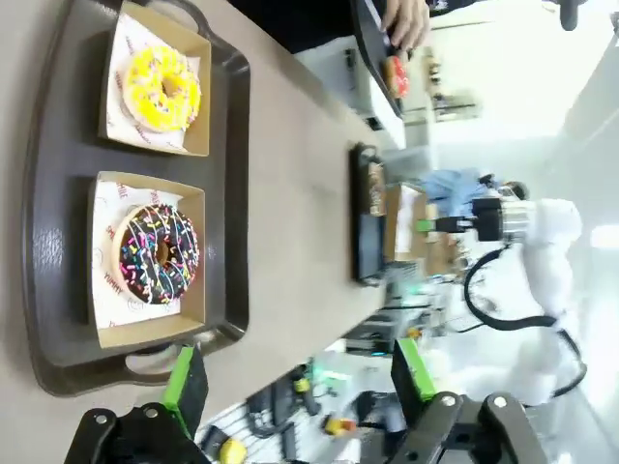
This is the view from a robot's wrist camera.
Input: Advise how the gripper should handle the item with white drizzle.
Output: Grip its cardboard box gently by the sides and keep it level, so the icing isn't touched or smudged.
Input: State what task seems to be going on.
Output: A robot seems to be handling or arranging boxed donuts on a serving tray.
Input: Tell me how far into the scene the yellow donut at (162,87) sits, measured from the camera. In m, please. Answer in a sentence.
Output: In camera coordinates, the yellow donut at (162,87) has a depth of 0.309 meters.
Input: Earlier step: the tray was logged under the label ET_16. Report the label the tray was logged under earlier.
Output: The tray was logged under the label ET_16.
Input: From the camera, how far is the surface at (260,344), in m? Answer in a sentence.
Output: The surface at (260,344) appears at a camera distance of 0.510 meters.
Input: What's the range from the camera to the surface at (595,374), in m? Answer in a sentence.
Output: The distance from the camera to the surface at (595,374) is 2.141 meters.
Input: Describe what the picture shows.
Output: A dark tray on a table holds two donuts in open cardboard boxes, one with yellow icing and one with dark icing and sprinkles, with green-tipped gripper fingers at the bottom edge and a cluttered workspace with a white robot arm in the background.
